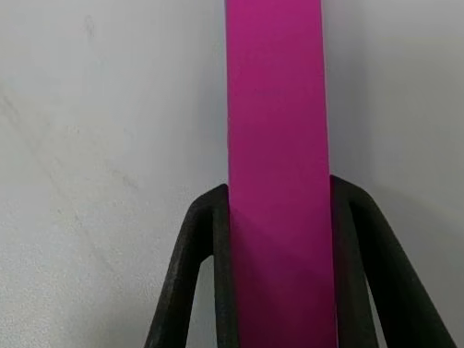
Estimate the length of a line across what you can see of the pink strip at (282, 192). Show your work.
Actual size ≈ 2.0 cm
Edges: (227, 195), (331, 190)
Apparent size = √((331 - 227)² + (195 - 190)²) = 104 px
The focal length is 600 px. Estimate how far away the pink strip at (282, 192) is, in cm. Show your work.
Depth = focal length · actual size / apparent size = 600 · 2.0 / 104 = 11.5 cm
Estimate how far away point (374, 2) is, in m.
0.138
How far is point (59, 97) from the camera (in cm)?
13.5
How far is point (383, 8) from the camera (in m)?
0.138
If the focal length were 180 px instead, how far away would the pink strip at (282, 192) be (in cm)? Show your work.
Depth = focal length · actual size / apparent size = 180 · 2.0 / 104 = 3.5 cm
